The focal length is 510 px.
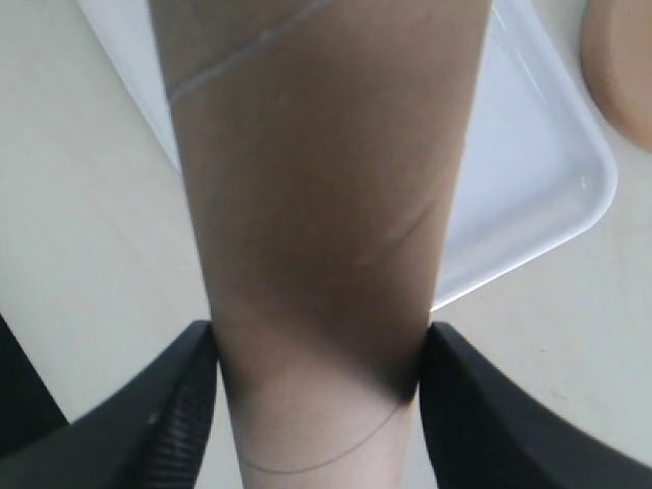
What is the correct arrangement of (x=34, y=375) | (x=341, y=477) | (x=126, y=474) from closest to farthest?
(x=126, y=474), (x=341, y=477), (x=34, y=375)

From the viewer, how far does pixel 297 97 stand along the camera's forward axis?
71mm

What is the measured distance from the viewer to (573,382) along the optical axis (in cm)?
28.4

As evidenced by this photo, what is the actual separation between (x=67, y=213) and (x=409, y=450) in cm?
23.1

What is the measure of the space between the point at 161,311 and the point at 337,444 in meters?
0.201

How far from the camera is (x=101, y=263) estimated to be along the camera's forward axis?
28.7 centimetres

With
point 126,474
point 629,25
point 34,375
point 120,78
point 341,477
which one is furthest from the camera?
point 34,375

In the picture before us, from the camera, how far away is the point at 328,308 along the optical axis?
0.303ft

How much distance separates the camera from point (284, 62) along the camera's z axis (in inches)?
2.69

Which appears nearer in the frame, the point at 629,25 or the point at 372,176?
the point at 372,176

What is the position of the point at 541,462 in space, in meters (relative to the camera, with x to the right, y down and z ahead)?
(0.028, 0.028, 0.068)

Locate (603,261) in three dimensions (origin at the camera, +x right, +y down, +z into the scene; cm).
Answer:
(14.6, 0.9, 27.4)

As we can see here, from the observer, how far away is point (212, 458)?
29.9 centimetres

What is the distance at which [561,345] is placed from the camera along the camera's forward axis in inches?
11.09

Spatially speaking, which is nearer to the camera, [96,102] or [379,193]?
[379,193]

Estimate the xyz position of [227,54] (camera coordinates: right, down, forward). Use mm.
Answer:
(-13, -26, 69)

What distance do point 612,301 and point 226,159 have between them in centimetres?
26.3

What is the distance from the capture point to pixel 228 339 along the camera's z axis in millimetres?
104

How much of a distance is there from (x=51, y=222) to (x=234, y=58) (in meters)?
0.257

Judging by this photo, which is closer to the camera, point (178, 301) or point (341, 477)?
point (341, 477)

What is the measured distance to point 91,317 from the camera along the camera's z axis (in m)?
0.291

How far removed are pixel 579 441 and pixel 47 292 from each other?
0.945 ft
